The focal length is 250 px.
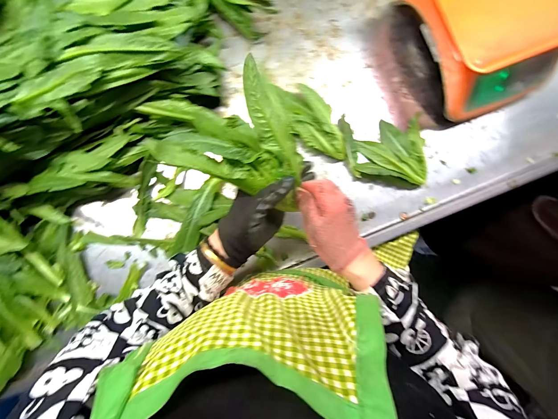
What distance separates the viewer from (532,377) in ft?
2.96

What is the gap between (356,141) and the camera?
50.4 centimetres

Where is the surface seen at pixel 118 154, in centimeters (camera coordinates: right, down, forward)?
(-27.9, -9.5, 43.2)

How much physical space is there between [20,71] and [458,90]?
688 millimetres

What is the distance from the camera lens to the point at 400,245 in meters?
0.51

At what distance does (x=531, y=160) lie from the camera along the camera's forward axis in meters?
0.53

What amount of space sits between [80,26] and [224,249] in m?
0.36

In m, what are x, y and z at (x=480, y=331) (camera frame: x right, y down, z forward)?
(0.893, 0.540, 1.099)

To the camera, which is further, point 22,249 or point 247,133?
point 22,249

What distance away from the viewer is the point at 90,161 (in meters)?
0.41

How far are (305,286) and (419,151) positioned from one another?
0.36 m

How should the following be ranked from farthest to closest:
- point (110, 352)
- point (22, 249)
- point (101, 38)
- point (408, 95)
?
point (408, 95) → point (22, 249) → point (101, 38) → point (110, 352)

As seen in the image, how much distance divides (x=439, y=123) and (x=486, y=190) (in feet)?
0.54

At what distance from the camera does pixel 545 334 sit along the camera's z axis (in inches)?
33.68

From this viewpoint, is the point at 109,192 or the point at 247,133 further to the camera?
the point at 109,192

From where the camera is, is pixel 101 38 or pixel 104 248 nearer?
pixel 101 38

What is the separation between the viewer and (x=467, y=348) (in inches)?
11.65

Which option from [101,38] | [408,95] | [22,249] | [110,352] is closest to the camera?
[110,352]

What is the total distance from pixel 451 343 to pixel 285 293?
20.4cm

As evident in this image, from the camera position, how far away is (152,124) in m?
0.43

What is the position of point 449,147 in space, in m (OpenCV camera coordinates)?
(0.359, -0.131, 0.523)

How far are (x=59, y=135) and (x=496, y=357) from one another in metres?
1.59

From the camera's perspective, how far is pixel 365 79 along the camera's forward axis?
1.699ft
